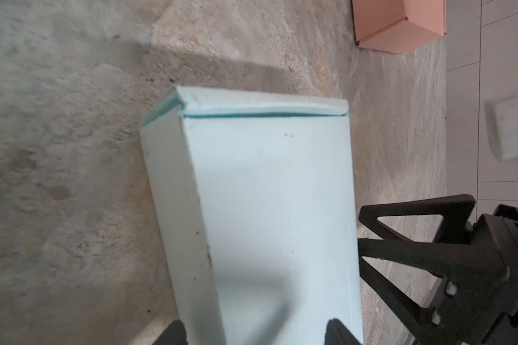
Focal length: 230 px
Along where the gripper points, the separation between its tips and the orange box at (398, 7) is 6.6 inches.
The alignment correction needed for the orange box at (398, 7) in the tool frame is 4.6 inches right and 5.2 inches up.
